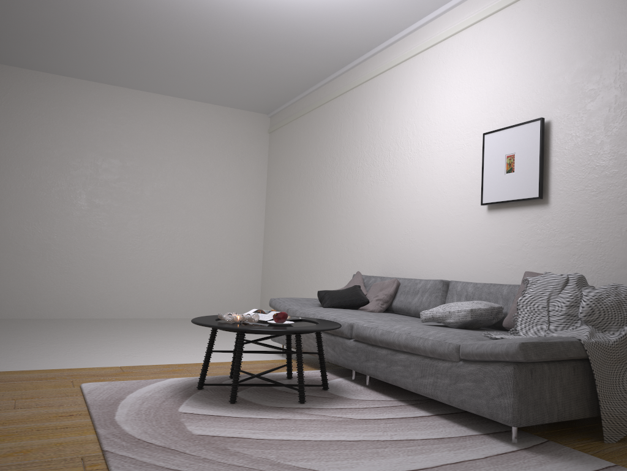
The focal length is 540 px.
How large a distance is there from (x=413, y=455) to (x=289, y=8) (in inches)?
165

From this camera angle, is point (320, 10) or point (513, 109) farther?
point (320, 10)

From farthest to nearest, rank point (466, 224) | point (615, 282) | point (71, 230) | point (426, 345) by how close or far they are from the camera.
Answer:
point (71, 230) → point (466, 224) → point (615, 282) → point (426, 345)

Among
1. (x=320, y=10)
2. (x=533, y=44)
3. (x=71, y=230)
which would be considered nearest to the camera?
(x=533, y=44)

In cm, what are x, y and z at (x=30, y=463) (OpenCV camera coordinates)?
(-115, 86, 206)

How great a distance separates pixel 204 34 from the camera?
18.8 feet

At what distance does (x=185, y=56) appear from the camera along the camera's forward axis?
6355 mm

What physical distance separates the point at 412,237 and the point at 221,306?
403 centimetres

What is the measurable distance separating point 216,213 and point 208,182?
0.48m

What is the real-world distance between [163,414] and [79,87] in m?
6.00

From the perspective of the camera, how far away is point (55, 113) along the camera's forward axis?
23.6 feet

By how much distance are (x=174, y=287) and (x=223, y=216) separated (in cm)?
128

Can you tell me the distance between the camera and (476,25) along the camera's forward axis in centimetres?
457

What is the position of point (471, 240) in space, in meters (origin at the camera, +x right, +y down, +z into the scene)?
(1.11, 0.04, 4.44)

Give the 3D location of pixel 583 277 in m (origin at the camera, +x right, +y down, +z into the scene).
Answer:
(1.42, 0.24, 3.10)

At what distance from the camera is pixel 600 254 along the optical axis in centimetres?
341

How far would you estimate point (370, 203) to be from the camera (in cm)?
583

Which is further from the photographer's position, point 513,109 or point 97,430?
point 513,109

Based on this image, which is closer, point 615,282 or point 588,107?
point 615,282

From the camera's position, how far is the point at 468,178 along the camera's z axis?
178 inches

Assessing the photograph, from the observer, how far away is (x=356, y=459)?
2231 millimetres

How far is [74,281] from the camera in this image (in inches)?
284

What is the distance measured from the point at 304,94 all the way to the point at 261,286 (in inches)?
118
